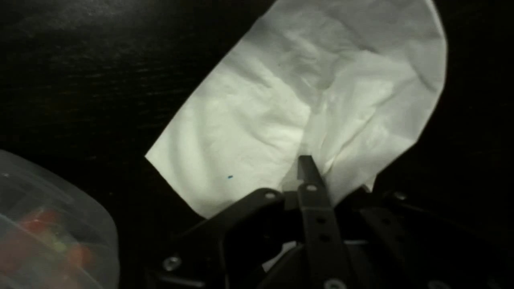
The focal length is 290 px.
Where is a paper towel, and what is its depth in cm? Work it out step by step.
Location: (240, 116)
Edge pixels: (243, 36), (380, 172)
Span in pixels = sqrt((380 - 243)**2 + (172 - 36)**2) = 193 px
True span ~ 9.5 cm
Depth = focal length * true span / span in pixels = 290 * 9.5 / 193 = 14.3 cm
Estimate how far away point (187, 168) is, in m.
0.17
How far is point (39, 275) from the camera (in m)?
0.14
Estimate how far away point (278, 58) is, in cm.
15.0
